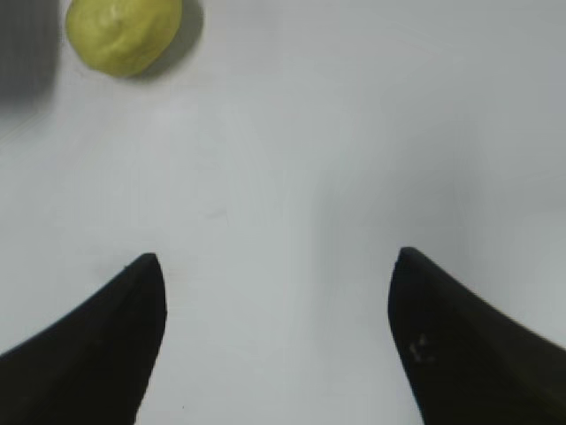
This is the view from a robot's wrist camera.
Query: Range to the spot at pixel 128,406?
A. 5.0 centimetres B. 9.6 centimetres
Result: B
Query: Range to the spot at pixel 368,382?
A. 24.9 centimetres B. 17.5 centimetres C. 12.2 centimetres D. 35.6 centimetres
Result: D
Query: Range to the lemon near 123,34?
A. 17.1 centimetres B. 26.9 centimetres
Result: B
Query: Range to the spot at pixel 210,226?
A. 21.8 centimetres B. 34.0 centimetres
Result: B
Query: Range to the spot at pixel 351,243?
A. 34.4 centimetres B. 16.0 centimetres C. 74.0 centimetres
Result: A
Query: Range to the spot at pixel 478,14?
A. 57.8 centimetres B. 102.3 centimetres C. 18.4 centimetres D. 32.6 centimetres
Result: D
